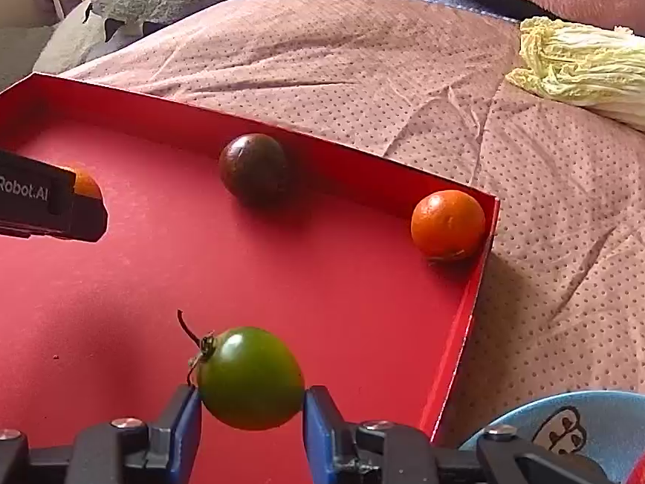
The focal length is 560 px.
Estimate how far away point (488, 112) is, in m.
0.37
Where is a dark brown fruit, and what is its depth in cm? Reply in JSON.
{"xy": [255, 169], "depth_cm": 29.8}
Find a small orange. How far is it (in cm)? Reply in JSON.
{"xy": [447, 224], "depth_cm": 26.0}
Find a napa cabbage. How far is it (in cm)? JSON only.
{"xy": [633, 82], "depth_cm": 33.4}
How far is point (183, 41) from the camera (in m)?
0.45
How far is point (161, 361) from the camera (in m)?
0.24
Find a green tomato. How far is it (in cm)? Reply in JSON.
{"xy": [252, 378], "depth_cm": 13.5}
